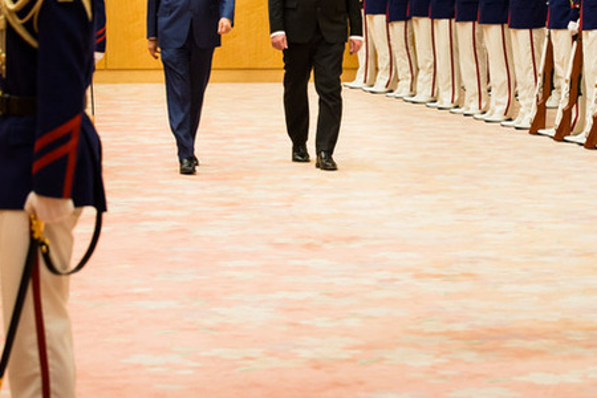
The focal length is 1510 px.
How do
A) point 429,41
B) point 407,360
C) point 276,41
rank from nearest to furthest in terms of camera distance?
point 407,360, point 276,41, point 429,41

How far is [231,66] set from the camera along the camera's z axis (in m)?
18.0

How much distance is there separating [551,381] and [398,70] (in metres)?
11.7

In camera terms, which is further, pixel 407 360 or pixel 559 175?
pixel 559 175

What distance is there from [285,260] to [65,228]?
2951mm

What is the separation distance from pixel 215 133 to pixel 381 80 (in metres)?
5.02

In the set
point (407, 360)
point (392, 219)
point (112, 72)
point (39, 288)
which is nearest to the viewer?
point (39, 288)

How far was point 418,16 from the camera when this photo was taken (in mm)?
14857

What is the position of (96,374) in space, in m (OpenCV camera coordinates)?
(-0.60, 0.52, 4.55)

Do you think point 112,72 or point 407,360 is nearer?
point 407,360

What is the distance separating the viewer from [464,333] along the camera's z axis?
16.5 ft

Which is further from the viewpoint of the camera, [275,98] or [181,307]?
[275,98]

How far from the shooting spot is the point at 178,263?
6.33m

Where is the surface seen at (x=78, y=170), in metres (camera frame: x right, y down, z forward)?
(-0.49, -0.07, 3.46)

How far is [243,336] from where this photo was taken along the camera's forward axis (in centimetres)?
502

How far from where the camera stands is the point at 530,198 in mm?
8236

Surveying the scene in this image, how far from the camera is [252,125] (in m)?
12.4

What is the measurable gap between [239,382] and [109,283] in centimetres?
158

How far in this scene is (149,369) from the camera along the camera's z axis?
4609 mm

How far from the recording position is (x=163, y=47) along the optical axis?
9.29 meters

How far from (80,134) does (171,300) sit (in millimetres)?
2255

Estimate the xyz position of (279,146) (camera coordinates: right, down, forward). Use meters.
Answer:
(-0.14, -0.38, 10.83)

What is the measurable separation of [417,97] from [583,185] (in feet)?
21.3
